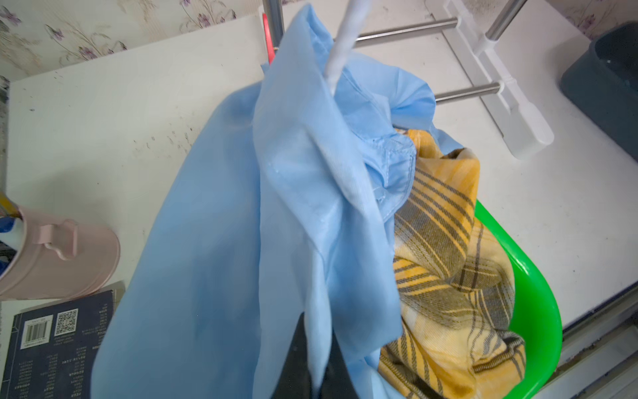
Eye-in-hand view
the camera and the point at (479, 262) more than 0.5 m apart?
No.
